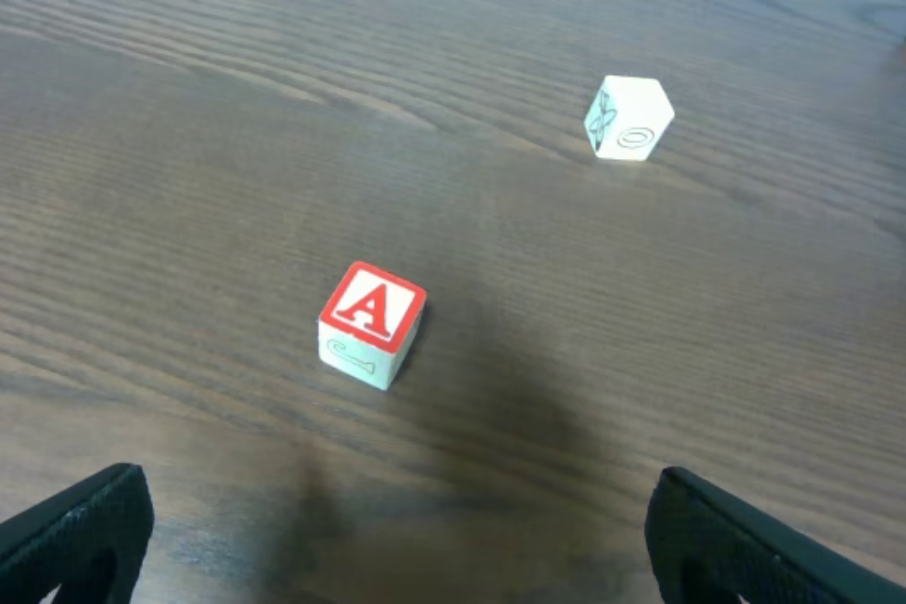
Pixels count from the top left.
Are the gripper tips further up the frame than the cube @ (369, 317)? No.
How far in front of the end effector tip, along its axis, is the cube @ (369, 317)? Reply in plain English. The gripper's remaining advance to be level with the cube @ (369, 317) is 3.8 inches.
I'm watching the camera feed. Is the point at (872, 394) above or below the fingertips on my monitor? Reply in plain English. The point at (872, 394) appears above the fingertips in the picture.
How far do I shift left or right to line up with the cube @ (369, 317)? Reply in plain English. With respect to the gripper tips, the lateral displacement of the cube @ (369, 317) is 0.3 inches to the left.
